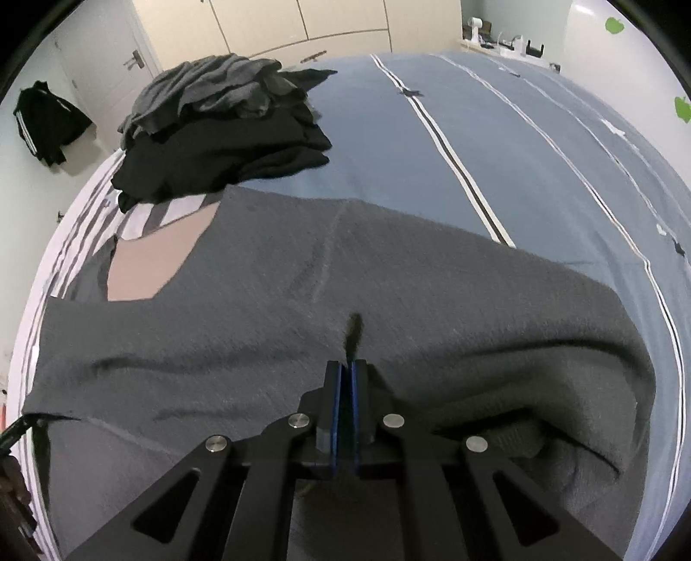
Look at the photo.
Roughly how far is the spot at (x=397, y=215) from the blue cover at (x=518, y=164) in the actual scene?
around 16.9 cm
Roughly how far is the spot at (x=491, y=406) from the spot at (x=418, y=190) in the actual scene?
around 18.5 cm
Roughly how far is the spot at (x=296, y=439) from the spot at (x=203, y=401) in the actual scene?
around 9.3 cm
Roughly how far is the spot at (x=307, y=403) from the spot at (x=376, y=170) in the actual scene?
around 22.5 cm
